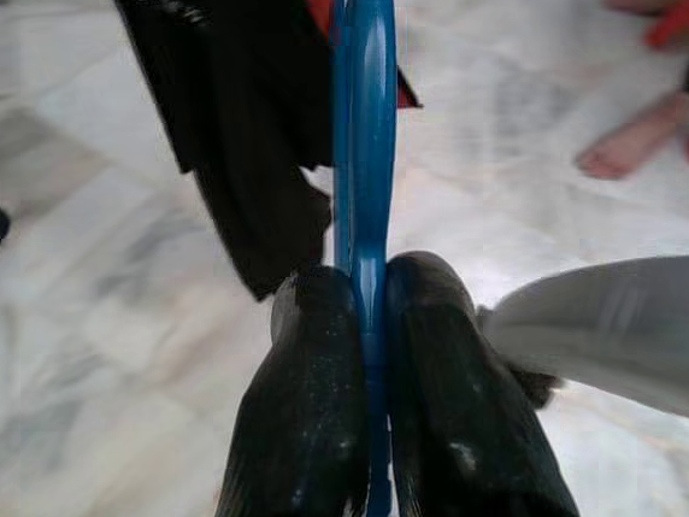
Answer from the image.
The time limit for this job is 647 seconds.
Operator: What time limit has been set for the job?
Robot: 647 seconds
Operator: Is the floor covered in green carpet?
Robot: No, it isn't.
Operator: How far back from the lens is point (333, 369)? A rough figure will do.
Robot: 0.06m
Operator: Please identify which of point (6, 426) and the blue bar near (361, 151) is nearest the camera.
Robot: The blue bar near (361, 151)
Operator: Point (234, 341) is how far from the camera? A rough figure will do.
Robot: 0.83m
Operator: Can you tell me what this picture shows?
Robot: Two dark, glossy gripper fingers hold an upright blue object above a pale marbled floor, with black fabric behind it, a smooth grey shape at the right and a bare foot near the upper right.
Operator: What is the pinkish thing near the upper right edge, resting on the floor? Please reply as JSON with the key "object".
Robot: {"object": "bare foot"}
Operator: The blue bar near (361, 151) and point (629, 513): distance? A rough figure will do.
Robot: 0.93m
